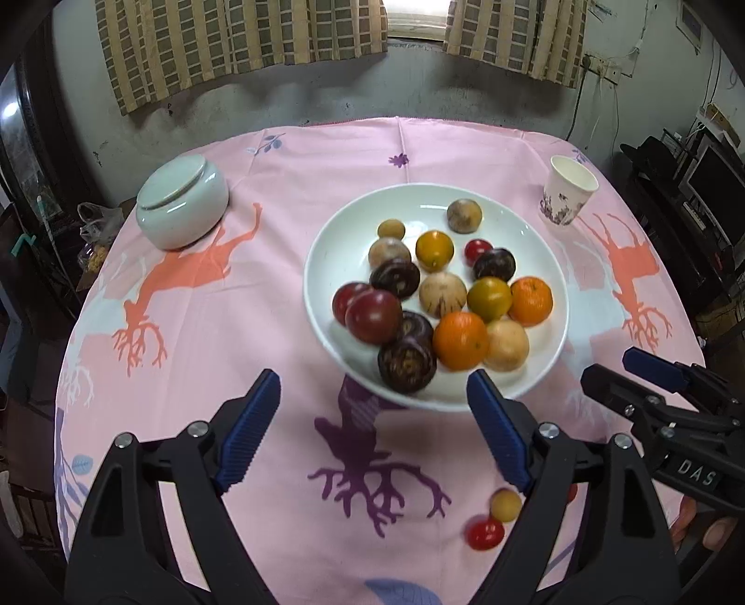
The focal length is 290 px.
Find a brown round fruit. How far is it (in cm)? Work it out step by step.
Pixel: (443, 292)
Edge pixels: (420, 302), (464, 285)
Span in the image = sqrt((464 - 420)^2 + (302 - 285)^2) = 47 px
Actual span: about 4.1 cm
Distance from the camera = focal length * actual span / span in the image = 290 * 4.1 / 47 = 25.3 cm
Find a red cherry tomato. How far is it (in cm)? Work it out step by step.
Pixel: (342, 291)
Edge pixels: (334, 316), (360, 282)
Span in the image = sqrt((360 - 334)^2 + (316 - 282)^2) = 43 px
Actual span: about 3.5 cm
Distance from the camera = focal length * actual span / span in the image = 290 * 3.5 / 43 = 23.6 cm
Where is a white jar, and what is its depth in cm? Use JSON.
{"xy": [182, 200], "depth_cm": 27.3}
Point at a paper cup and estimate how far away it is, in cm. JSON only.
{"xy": [570, 185], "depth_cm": 26.2}
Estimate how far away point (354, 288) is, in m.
0.23
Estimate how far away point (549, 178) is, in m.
0.29
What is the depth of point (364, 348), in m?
0.24
